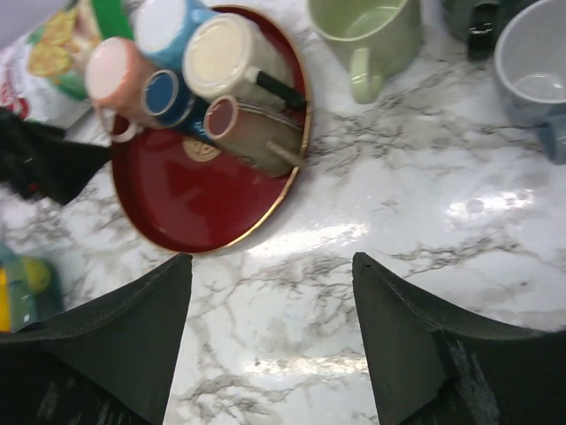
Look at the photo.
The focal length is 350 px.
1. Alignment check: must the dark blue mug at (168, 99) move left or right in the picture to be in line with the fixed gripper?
right
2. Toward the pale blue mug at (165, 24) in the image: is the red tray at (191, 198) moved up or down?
up
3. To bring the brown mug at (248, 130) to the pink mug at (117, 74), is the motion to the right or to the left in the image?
left
